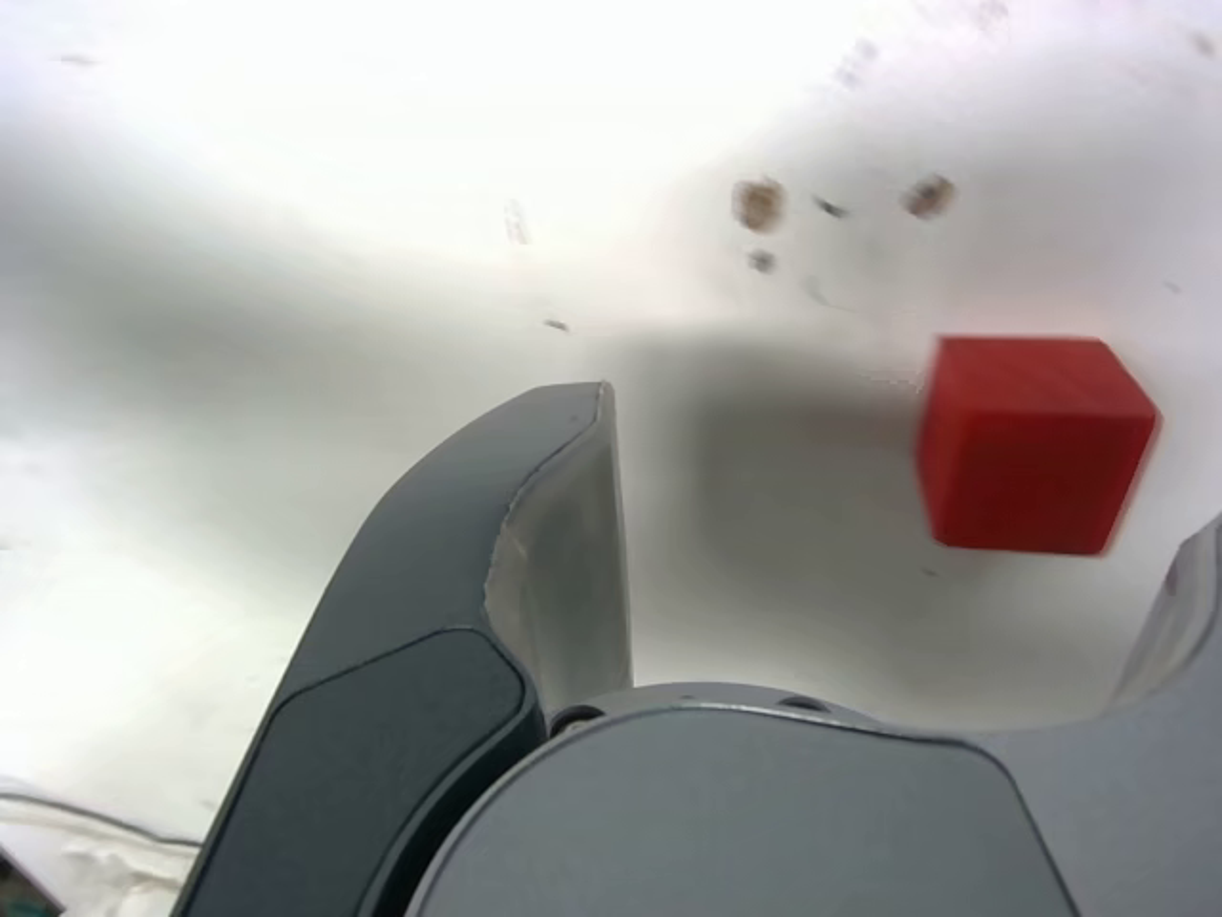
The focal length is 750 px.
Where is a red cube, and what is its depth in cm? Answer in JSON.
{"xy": [1037, 428], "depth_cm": 16.5}
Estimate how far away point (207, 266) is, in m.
0.225
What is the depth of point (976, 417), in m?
0.167
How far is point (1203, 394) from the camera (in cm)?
19.2
